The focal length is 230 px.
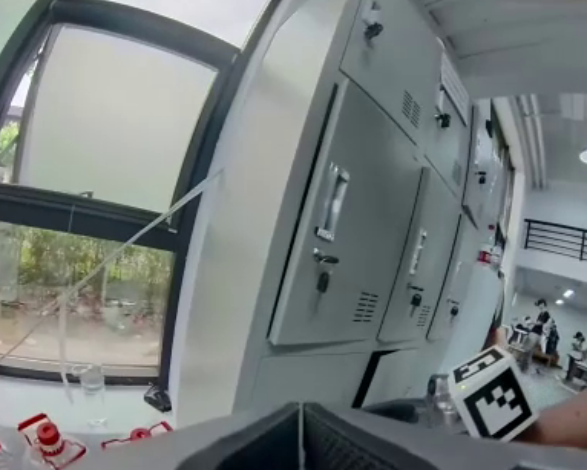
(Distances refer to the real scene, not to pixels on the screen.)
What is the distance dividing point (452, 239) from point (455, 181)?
0.179m

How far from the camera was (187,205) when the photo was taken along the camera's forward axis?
876mm

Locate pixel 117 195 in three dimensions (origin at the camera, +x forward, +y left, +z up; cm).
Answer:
(79.8, 68.1, 18.4)

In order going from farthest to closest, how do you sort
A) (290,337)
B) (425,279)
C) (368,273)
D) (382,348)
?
(425,279) > (382,348) > (368,273) > (290,337)

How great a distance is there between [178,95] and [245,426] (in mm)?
1183

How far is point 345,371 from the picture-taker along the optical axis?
1.386ft

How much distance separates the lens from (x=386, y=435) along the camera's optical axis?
2.30 inches

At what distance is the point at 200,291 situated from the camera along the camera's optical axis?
57.1 cm

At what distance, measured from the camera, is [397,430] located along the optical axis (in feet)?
0.199

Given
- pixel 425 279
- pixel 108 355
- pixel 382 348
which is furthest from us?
pixel 108 355

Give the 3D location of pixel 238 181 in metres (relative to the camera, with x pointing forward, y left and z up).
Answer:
(0.513, 0.120, 0.120)

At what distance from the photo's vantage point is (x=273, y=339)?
304 millimetres

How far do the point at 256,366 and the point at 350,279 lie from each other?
0.212 meters

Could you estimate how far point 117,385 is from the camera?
71.3 centimetres

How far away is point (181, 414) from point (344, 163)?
31.24 inches

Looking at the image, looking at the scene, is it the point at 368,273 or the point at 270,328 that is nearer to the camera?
the point at 270,328

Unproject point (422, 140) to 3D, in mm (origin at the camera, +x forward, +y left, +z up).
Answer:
(506, -297, 235)

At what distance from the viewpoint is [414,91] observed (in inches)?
19.12

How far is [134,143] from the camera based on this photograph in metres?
0.834

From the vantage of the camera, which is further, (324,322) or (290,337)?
(324,322)

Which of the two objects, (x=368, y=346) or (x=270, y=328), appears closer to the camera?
(x=270, y=328)

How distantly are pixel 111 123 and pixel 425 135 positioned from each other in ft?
3.593

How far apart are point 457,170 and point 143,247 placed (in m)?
1.133
